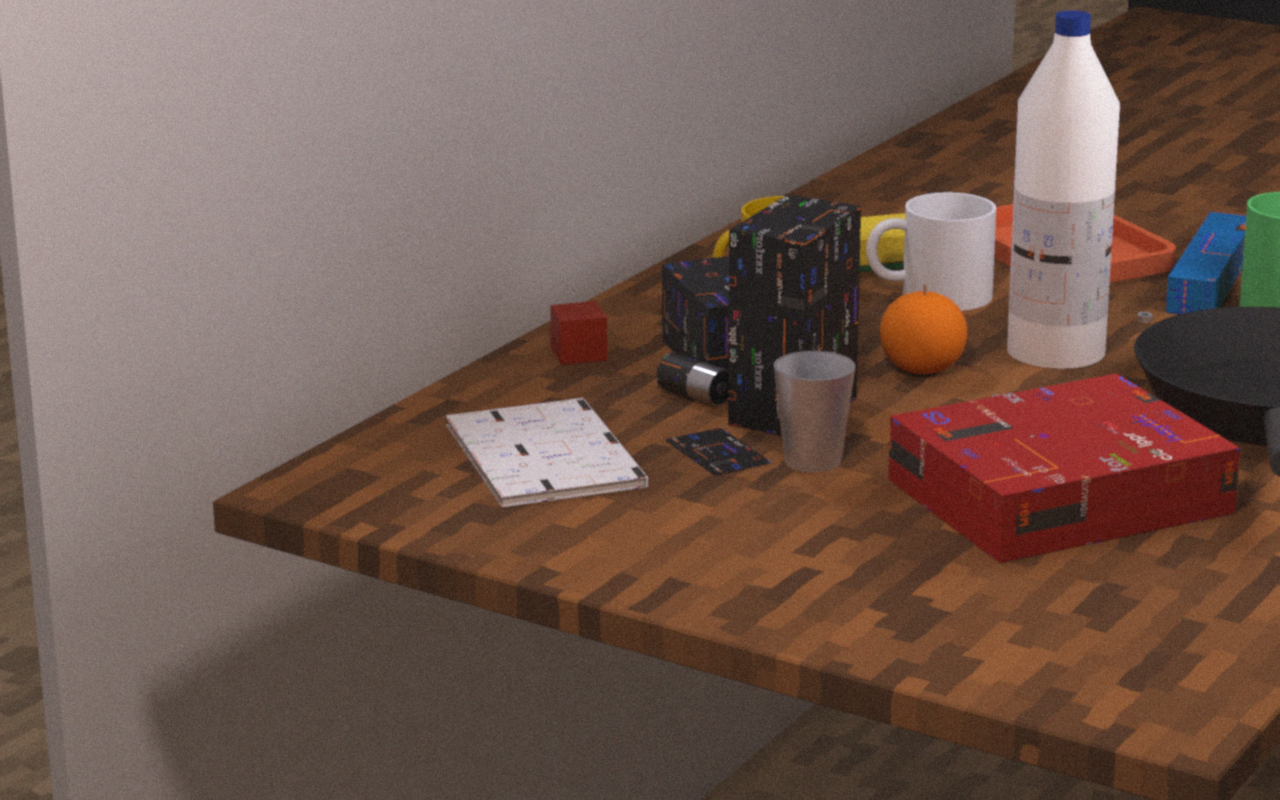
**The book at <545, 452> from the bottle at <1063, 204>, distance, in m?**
0.51 m

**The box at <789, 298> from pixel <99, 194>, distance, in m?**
0.58 m

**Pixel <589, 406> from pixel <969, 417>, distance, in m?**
0.34 m

